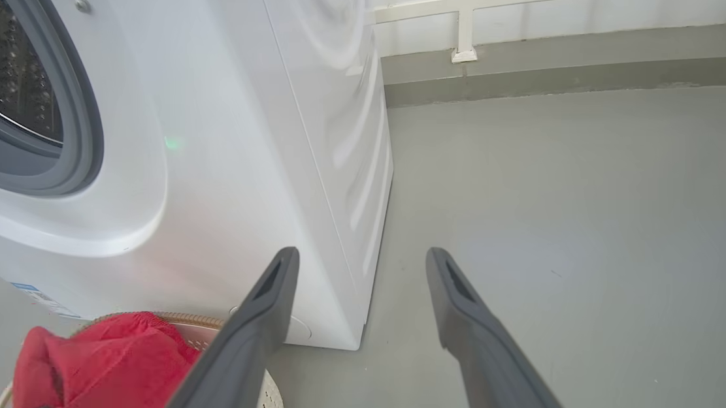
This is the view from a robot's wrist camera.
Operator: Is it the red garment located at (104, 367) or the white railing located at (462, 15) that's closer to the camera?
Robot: Of the white railing located at (462, 15) and the red garment located at (104, 367), the one nearer the lens is the red garment.
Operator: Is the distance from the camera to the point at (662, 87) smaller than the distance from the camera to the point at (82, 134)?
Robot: nope
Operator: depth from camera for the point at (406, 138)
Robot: The point at (406, 138) is at a depth of 80.4 cm.
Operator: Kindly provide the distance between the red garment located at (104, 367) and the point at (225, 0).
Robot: As the crow flies, the red garment located at (104, 367) to the point at (225, 0) is 28.8 cm.
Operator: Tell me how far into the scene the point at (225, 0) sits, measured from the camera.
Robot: Relative to the camera, the point at (225, 0) sits at a depth of 15.5 cm.
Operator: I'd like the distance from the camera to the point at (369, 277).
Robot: The picture puts the point at (369, 277) at a depth of 46.0 cm.
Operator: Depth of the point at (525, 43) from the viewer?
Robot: The distance from the camera to the point at (525, 43) is 94.4 cm.
